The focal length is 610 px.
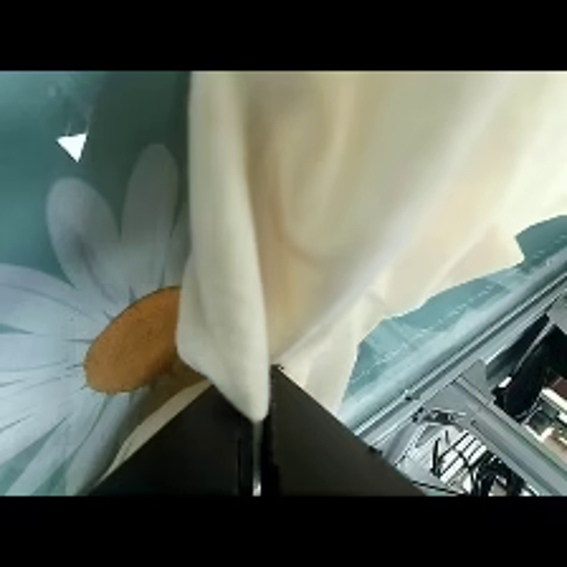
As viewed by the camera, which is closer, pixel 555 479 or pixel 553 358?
pixel 555 479

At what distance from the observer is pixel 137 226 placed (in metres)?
0.14

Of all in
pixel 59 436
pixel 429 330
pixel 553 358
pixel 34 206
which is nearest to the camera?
pixel 34 206

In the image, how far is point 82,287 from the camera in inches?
5.52

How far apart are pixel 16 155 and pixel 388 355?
0.27m

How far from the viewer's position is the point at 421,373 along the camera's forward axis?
16.00 inches

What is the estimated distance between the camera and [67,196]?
121 mm

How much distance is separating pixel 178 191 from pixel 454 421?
0.34m

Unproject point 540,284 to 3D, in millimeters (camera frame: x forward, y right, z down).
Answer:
(506, 230, -7)

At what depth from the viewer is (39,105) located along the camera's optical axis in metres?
0.10

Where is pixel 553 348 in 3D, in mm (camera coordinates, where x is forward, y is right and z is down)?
(602, 286, 54)

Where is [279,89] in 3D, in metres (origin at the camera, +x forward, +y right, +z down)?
(0.144, 0.004, -0.048)

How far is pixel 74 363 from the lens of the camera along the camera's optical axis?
15.6cm

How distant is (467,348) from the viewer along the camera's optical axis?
43.4cm

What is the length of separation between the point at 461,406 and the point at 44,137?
368 mm

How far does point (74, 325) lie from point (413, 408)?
0.30m

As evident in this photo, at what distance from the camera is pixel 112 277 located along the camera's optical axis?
0.476ft

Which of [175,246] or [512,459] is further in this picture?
[512,459]

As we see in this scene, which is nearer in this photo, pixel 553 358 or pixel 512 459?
pixel 512 459

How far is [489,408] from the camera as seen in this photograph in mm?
416

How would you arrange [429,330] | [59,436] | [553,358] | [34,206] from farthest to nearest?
[553,358] > [429,330] > [59,436] > [34,206]

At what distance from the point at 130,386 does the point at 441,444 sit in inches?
16.32

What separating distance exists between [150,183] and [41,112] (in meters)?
0.03
